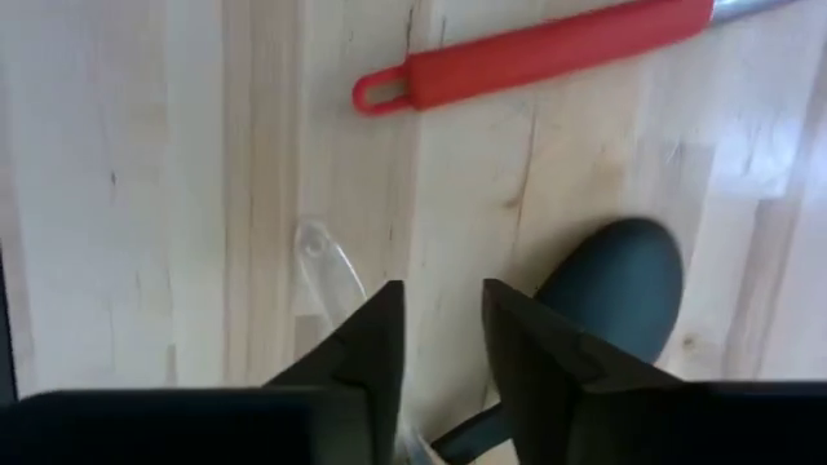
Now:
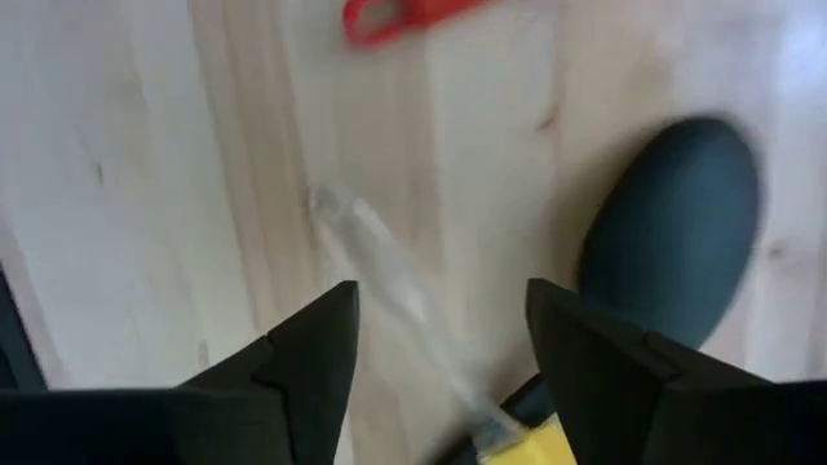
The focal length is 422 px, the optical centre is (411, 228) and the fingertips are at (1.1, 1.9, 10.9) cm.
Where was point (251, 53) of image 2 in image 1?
[270, 107]
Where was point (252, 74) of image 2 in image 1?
[267, 123]
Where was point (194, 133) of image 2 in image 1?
[206, 162]
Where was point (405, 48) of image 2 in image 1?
[401, 124]
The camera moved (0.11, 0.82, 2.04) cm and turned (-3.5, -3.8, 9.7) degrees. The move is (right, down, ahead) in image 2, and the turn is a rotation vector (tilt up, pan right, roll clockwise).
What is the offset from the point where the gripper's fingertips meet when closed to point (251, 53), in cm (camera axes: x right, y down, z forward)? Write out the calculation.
Same point in image 1: (270, 107)
Lens distortion: small
With the camera's turn undone = (270, 107) rotated by (3.5, 3.8, -9.7) degrees = (278, 105)
Shift in y = 105 - 53 = 52 px
Pixels from centre = 105 - 228 = -123 px
Depth = (focal length * move down - pixels from centre * move ahead) / shift = (422 * 0.82 - (-123) * 2.04) / 52 = (346.04 - (-250.92)) / 52 = 596.96 / 52 = 11.5 cm
Right of the camera = (x - centre x) * depth / focal length = (251 - 411) * 11.5 / 422 = -4.4 cm
Down from the camera = (y - centre y) * depth / focal length = (53 - 228) * 11.5 / 422 = -4.8 cm
Offset = (right, down, depth) - fingertips = (-4.4, -4.8, 11.5) - (1.1, 1.9, 10.9) = (-5.5, -6.7, 0.6) cm
Would closing now pinch that exact spot? no
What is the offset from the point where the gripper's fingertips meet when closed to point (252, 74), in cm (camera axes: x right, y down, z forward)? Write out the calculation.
Same point in image 1: (267, 123)
Lens distortion: small
With the camera's turn undone = (267, 123) rotated by (3.5, 3.8, -9.7) degrees = (278, 121)
Shift in y = 121 - 74 = 47 px
Pixels from centre = 121 - 228 = -107 px
Depth = (focal length * move down - pixels from centre * move ahead) / shift = (422 * 0.82 - (-107) * 2.04) / 47 = (346.04 - (-218.28)) / 47 = 564.32 / 47 = 12.0 cm
Right of the camera = (x - centre x) * depth / focal length = (252 - 411) * 12.0 / 422 = -4.5 cm
Down from the camera = (y - centre y) * depth / focal length = (74 - 228) * 12.0 / 422 = -4.4 cm
Offset = (right, down, depth) - fingertips = (-4.5, -4.4, 12.0) - (1.1, 1.9, 10.9) = (-5.6, -6.3, 1.1) cm
Would closing now pinch that exact spot? no
